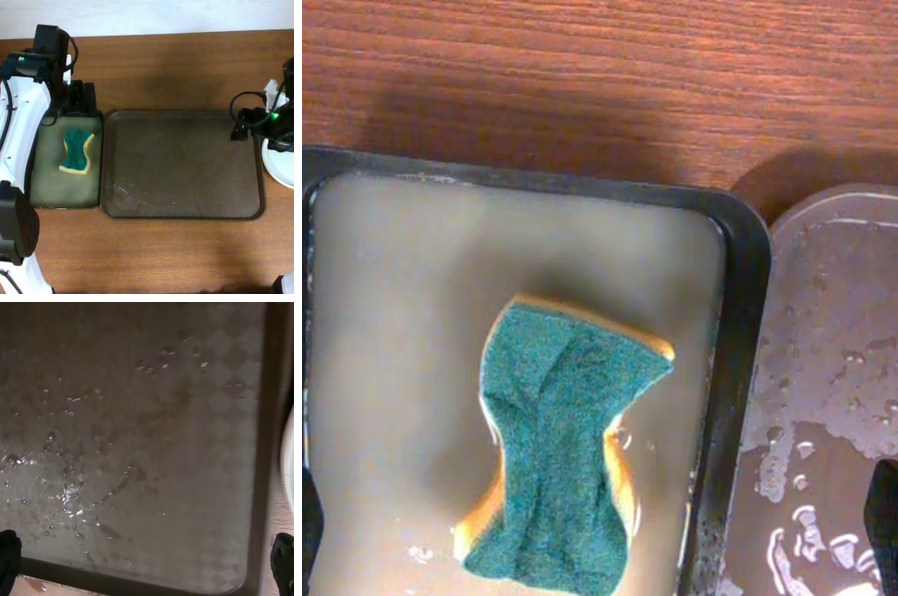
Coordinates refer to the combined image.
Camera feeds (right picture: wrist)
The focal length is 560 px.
The estimated distance from the surface at (635, 240) to the sponge at pixel (604, 562) is 133 mm.
The camera's distance to the sponge at pixel (604, 562) comes out to 225 mm.
In this image, the depth of the surface at (682, 43) is roughly 228 mm.
